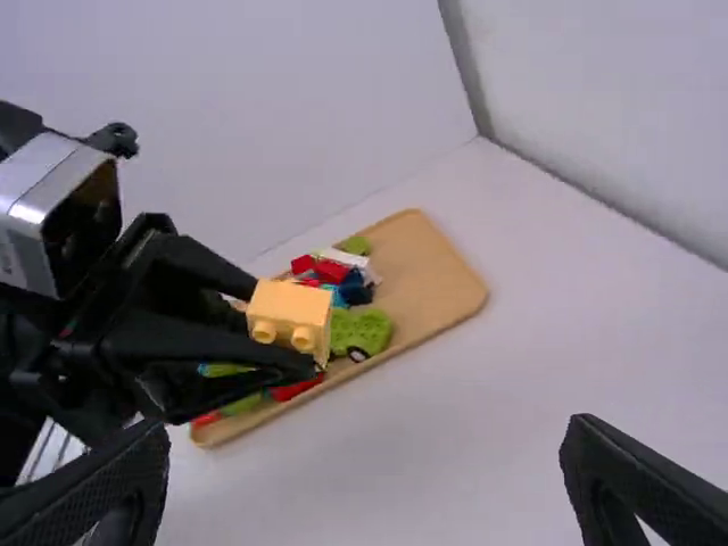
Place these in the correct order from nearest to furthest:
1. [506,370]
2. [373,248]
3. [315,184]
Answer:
[506,370] < [373,248] < [315,184]

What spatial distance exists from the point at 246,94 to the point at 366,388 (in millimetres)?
486

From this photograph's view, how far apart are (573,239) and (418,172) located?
36.2 cm

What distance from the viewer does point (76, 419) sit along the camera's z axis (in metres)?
0.18

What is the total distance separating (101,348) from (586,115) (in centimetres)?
55.3

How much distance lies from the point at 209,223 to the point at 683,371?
693mm

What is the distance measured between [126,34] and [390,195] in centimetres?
45.3

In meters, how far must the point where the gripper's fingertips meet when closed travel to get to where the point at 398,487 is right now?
0.31

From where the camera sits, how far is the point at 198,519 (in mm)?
433

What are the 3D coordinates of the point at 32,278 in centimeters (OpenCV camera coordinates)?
(-11.9, 0.0, 15.8)

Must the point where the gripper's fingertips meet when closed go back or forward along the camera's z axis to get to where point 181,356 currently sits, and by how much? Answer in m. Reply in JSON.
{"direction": "forward", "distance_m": 0.080}

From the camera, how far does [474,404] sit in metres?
0.40

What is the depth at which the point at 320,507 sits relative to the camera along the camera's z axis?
0.39 meters

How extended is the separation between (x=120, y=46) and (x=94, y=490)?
28.01 inches

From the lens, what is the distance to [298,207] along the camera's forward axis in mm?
797

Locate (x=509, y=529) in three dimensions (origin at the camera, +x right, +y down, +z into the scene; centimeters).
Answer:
(10.2, 17.9, 31.5)

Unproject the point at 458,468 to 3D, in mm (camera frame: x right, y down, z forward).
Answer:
(77, 156, 364)

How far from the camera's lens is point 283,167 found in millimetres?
753

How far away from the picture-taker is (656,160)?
45.1cm

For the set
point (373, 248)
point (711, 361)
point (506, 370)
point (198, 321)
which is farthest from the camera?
point (373, 248)

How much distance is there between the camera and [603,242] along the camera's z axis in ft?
1.60

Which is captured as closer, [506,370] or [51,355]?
[51,355]

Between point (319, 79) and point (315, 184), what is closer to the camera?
point (319, 79)

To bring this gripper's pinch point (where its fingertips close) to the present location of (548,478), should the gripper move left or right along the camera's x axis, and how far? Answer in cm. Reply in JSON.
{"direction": "right", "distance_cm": 13.6}

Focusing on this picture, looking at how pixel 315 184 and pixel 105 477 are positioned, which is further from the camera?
pixel 315 184

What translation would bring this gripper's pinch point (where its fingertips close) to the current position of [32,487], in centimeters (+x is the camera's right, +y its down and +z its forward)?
(-4.9, -0.4, -3.0)

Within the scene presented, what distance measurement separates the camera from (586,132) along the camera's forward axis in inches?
21.27
